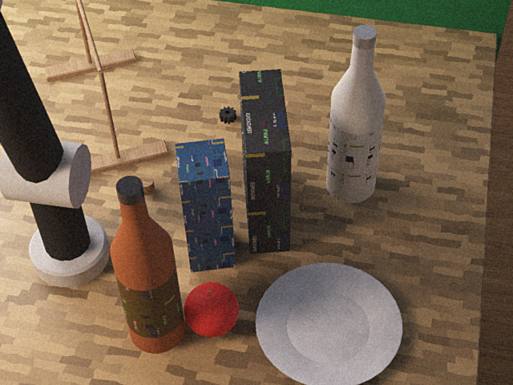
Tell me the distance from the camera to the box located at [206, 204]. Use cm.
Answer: 115 centimeters.
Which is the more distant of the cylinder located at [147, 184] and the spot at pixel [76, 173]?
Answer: The cylinder located at [147, 184].
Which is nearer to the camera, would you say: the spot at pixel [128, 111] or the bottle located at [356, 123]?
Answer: The bottle located at [356, 123].
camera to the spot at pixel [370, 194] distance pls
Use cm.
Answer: 135 centimeters.
